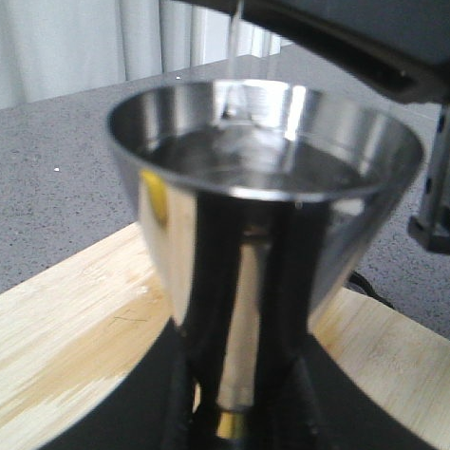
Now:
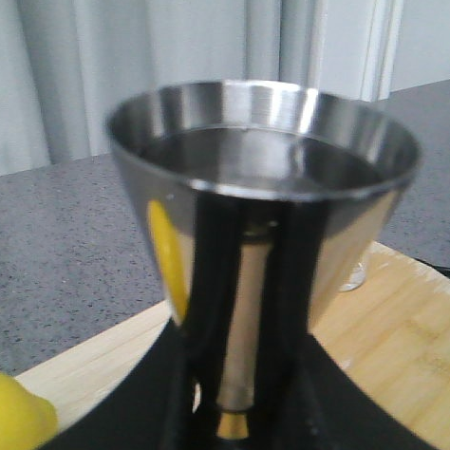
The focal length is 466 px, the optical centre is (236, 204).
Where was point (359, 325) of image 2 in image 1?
hidden
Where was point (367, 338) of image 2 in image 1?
hidden
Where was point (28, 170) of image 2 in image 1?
out of view
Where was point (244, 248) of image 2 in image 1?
moved
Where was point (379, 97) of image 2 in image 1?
[270, 51]
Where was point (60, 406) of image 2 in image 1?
out of view
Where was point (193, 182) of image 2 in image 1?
moved
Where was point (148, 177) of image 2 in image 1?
moved
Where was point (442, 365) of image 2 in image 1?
hidden
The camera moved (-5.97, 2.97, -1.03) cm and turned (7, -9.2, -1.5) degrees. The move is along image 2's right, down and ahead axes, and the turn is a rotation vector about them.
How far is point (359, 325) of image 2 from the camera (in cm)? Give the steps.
In image 1: hidden, so can't triangulate
Estimated depth ≈ 29.9 cm
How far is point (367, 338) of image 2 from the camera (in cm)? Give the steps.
In image 1: hidden, so can't triangulate
Estimated depth ≈ 28.9 cm
